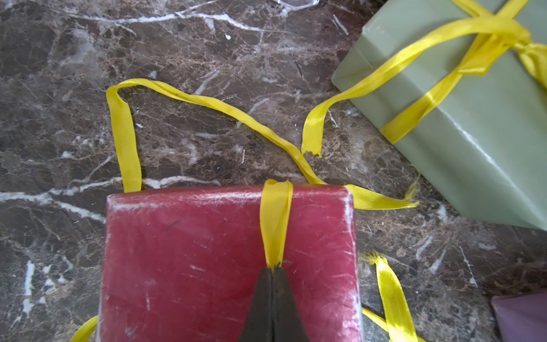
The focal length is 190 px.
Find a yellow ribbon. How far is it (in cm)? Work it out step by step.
Location: (275, 213)
Endpoints: (260, 222), (287, 226)
Apparent span = √((287 − 260)² + (226 − 222)²) = 27 px
Actual span ≈ 1.4 cm
Distance = focal length × actual span / apparent span = 190 × 1.4 / 27 = 9.9 cm
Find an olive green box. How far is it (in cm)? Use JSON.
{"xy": [474, 118], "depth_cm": 12.1}
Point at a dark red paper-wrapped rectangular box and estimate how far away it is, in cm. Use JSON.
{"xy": [192, 251], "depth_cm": 9.5}
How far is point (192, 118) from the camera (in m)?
0.185
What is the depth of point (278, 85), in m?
0.191
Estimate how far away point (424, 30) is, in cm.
12.7
